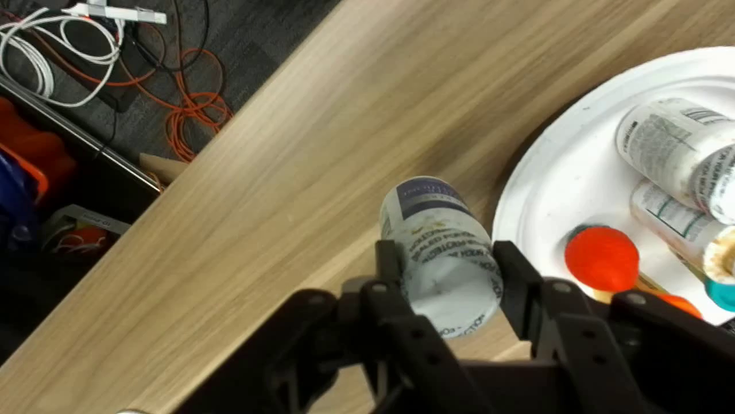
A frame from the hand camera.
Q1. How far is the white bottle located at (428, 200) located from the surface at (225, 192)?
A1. 164 millimeters

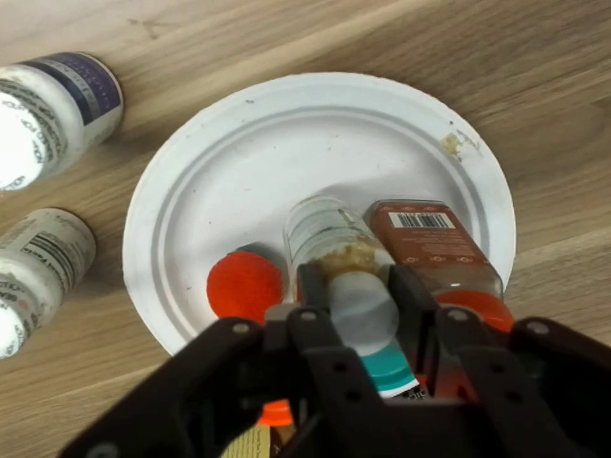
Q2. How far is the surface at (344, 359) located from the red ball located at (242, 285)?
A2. 153 millimeters

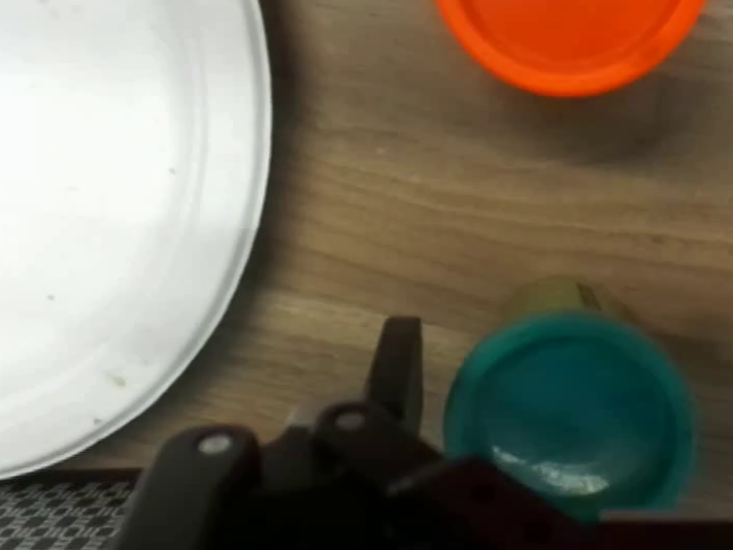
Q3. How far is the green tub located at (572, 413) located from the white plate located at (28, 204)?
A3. 160 millimeters

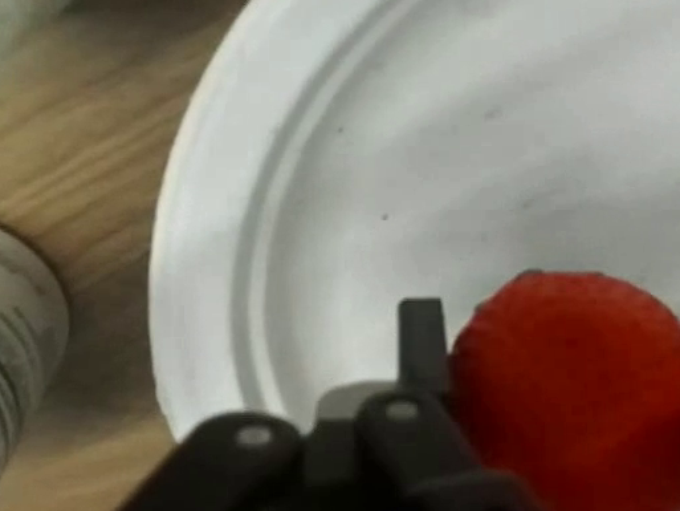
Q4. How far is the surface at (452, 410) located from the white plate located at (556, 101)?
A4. 75 millimeters

